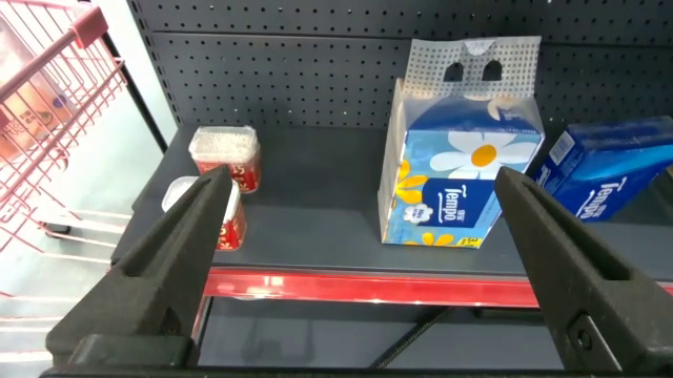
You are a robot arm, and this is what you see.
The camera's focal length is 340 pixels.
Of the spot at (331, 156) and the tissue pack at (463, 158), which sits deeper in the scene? the spot at (331, 156)
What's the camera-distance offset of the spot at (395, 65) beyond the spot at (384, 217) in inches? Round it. roughly 4 inches
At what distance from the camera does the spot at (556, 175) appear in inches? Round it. roughly 17 inches
